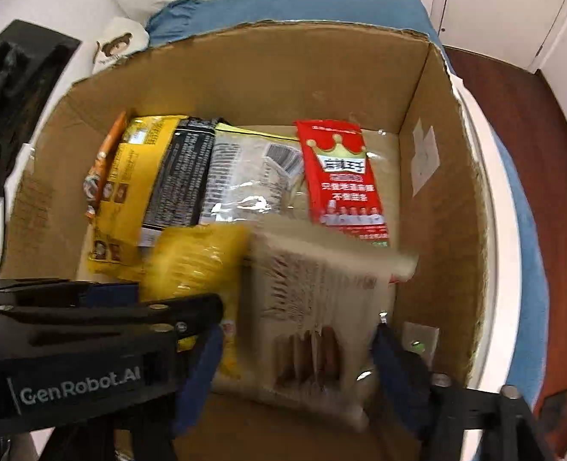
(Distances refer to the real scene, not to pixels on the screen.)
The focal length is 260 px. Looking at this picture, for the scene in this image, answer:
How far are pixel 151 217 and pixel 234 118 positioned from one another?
112 millimetres

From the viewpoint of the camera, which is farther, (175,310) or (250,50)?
(250,50)

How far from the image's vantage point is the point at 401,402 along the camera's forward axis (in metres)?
0.06

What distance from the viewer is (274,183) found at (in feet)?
0.57

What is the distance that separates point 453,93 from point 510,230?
0.13 m

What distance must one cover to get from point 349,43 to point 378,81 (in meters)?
0.04

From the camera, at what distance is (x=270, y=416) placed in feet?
0.48

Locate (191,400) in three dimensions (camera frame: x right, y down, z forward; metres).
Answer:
(-0.029, 0.051, 0.065)

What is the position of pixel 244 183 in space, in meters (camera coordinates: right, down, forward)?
(-0.025, -0.031, 0.169)

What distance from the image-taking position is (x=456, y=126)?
99 mm

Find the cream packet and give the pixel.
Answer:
(320,310)

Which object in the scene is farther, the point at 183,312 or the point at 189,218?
the point at 189,218

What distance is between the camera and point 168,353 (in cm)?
6.5

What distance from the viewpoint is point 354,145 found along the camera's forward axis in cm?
19.3

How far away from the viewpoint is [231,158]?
17.8cm

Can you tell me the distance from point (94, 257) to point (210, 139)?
145 mm

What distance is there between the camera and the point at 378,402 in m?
0.14

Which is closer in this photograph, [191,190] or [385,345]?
[385,345]
